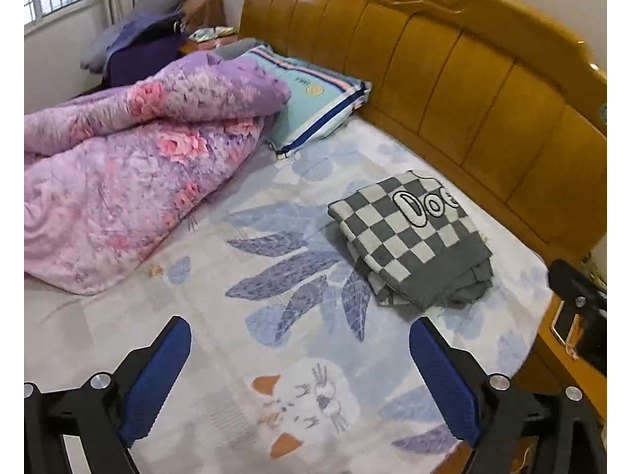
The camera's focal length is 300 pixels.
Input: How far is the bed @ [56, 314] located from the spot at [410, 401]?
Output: ~81.1 cm
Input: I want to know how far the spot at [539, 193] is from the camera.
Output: ~64.4 cm
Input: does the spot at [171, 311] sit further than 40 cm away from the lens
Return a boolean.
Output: true
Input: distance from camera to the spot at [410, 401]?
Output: ~50.1 cm
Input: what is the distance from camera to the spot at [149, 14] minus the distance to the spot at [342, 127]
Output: ~53.1 cm
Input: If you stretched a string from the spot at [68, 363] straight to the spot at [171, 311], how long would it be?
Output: ~28.2 cm
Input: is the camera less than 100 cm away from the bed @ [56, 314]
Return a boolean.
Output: true
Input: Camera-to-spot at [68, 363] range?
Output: ~42.8 cm
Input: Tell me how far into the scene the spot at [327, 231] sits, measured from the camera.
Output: ~72.2 cm
